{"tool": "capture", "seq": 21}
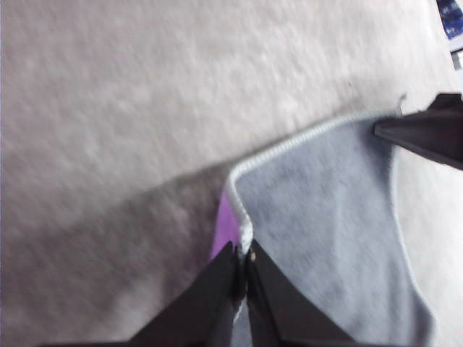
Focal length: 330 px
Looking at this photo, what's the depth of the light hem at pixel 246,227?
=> Approx. 11.9 cm
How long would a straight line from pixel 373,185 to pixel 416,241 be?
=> Approx. 11.2 cm
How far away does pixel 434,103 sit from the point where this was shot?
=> Approx. 27.9 cm
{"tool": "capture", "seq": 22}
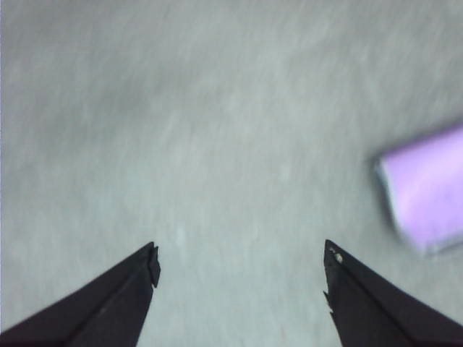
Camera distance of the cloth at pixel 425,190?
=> Approx. 32.7 cm
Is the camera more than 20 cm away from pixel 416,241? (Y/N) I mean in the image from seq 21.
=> Y
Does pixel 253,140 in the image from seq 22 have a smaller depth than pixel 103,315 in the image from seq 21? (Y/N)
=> N
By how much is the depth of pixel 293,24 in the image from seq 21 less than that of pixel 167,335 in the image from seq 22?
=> 10.7 cm
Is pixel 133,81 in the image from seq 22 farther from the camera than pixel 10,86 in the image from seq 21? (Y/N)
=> Y
